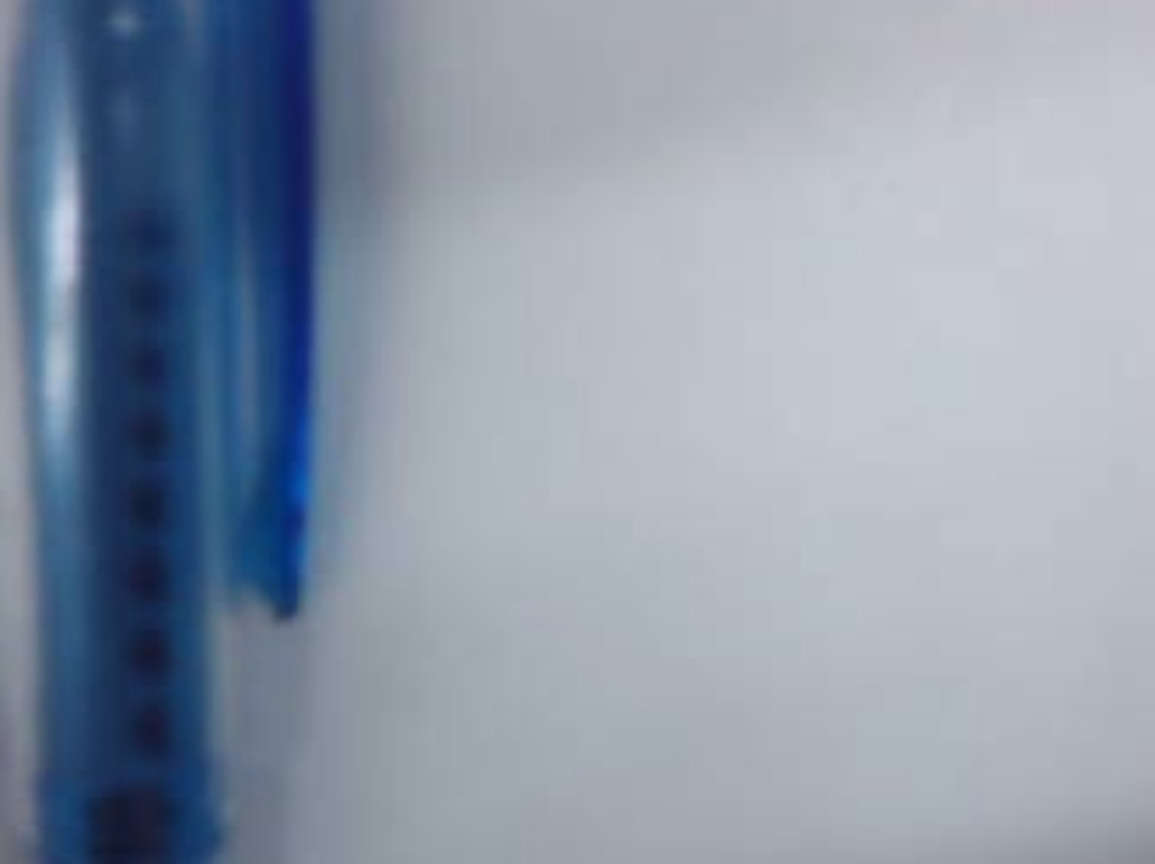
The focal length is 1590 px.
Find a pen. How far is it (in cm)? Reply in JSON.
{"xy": [162, 99], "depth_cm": 8.1}
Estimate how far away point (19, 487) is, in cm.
9.0
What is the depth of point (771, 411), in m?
0.10
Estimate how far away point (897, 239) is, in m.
0.09
